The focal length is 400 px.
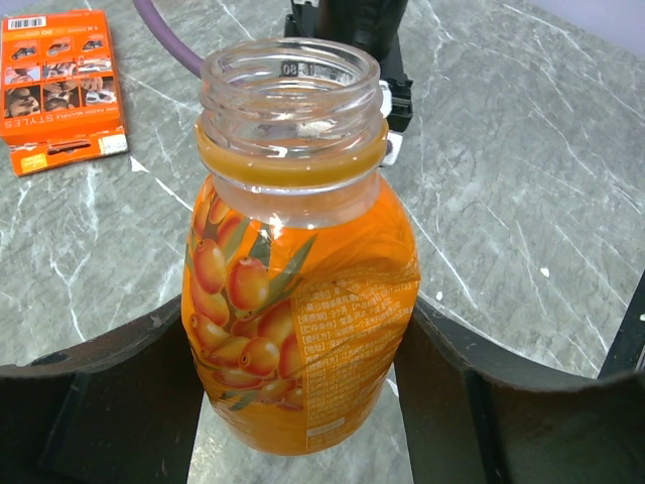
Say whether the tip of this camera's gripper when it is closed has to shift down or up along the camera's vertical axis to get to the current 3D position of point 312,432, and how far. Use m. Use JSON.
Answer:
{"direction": "down", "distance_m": 0.038}

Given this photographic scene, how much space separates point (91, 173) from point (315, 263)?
0.350 metres

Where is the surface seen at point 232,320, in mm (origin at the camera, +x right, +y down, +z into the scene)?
(-19, 16, 85)

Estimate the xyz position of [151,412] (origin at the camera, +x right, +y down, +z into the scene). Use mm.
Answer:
(-38, 38, 88)

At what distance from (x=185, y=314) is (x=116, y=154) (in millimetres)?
334

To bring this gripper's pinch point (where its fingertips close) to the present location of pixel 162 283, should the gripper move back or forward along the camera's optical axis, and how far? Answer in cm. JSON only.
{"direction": "forward", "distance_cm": 16.1}

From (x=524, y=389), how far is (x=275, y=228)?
0.050 metres

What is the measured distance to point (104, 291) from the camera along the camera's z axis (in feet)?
0.992

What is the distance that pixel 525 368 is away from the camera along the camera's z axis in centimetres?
7.3

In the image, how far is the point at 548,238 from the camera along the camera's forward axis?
14.65 inches

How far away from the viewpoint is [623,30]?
0.578 metres

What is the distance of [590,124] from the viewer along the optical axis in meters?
0.463

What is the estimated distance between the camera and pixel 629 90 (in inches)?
19.96

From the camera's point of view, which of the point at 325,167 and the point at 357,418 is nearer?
the point at 325,167

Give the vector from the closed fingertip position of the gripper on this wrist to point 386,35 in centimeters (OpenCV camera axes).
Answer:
(4.9, -15.5, 10.8)

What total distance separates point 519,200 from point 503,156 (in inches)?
2.24

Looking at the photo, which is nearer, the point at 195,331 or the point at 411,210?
the point at 195,331

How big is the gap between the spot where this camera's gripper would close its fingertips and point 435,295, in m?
0.208

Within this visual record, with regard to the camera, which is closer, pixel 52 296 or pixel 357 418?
pixel 357 418

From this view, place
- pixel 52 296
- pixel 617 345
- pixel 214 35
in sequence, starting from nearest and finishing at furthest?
pixel 52 296, pixel 617 345, pixel 214 35

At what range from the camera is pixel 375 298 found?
0.321 feet

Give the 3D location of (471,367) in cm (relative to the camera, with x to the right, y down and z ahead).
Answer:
(2.8, 2.3, 7.3)

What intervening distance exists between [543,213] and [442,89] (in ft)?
0.618

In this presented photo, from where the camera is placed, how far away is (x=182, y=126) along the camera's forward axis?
1.295 ft

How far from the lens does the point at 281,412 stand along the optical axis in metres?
0.106

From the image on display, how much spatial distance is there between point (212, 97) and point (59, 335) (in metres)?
0.285

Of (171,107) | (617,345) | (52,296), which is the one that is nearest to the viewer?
(52,296)
